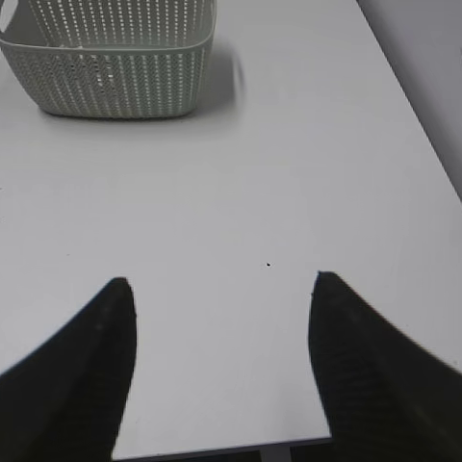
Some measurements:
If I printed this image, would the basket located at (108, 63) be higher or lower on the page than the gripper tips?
higher

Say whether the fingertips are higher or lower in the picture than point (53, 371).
higher

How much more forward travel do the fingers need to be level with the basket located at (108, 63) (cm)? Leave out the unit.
35.0

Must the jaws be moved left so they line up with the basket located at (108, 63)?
yes

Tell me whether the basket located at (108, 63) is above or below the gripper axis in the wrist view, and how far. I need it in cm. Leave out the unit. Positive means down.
-2.0

